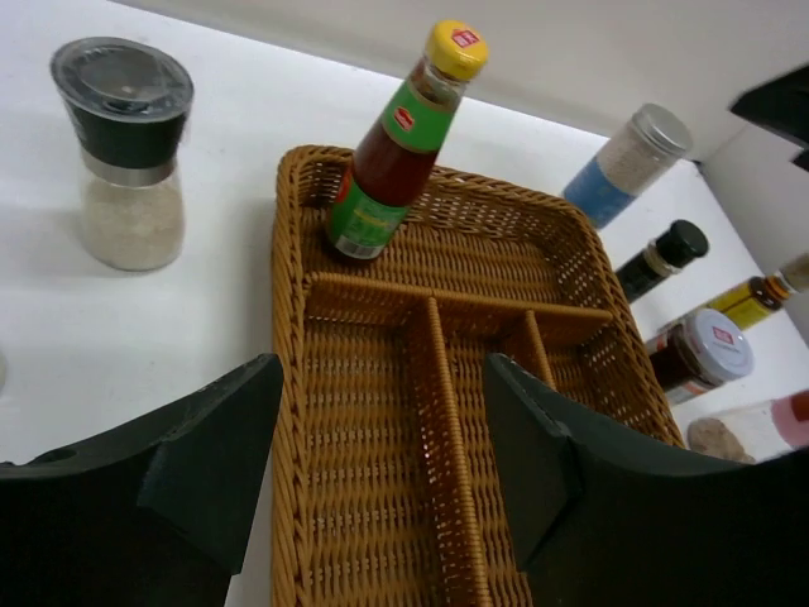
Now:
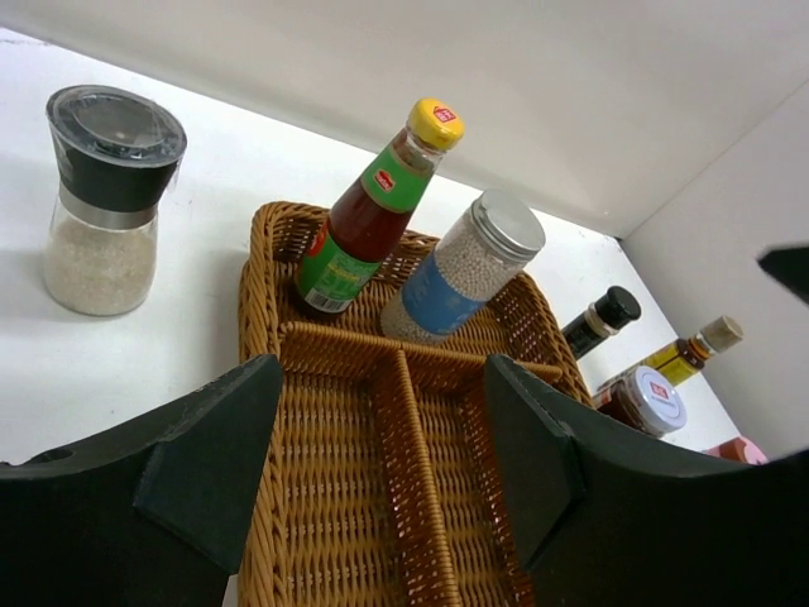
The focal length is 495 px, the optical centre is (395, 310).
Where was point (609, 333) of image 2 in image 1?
[671, 272]
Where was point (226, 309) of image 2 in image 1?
[259, 259]
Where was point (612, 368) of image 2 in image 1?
[674, 309]
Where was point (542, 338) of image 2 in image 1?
[593, 279]
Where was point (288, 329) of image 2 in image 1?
[313, 280]
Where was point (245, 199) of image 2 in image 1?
[277, 142]
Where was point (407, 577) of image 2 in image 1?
[435, 522]
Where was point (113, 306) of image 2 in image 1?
[148, 261]
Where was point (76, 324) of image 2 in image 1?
[116, 280]
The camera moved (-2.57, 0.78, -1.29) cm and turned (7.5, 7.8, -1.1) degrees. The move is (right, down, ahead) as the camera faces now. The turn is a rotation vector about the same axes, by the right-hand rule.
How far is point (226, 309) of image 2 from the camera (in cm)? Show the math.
Same point in image 1: (259, 259)
Lens distortion: small
With the camera's turn undone = (259, 259) rotated by (-7.5, -7.8, 1.1) degrees = (185, 320)
Disparity in x = 185 - 226 = -41 px
Pixels from centre = 185 - 395 = -210 px
Depth = (focal length * move right - pixels from centre * move ahead) / disparity = (495 * (-2.57) - (-210) * (-1.29)) / (-41) = (-1272.15 - 270.9) / (-41) = -1543.05 / (-41) = 37.6 cm
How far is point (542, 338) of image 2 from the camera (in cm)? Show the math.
Same point in image 1: (593, 279)
Lens distortion: small
With the camera's turn undone = (593, 279) rotated by (-7.5, -7.8, 1.1) degrees = (518, 347)
Disparity in x = 518 - 542 = -24 px
Pixels from centre = 518 - 395 = 123 px
Depth = (focal length * move right - pixels from centre * move ahead) / disparity = (495 * (-2.57) - 123 * (-1.29)) / (-24) = (-1272.15 - (-158.67)) / (-24) = -1113.48 / (-24) = 46.4 cm
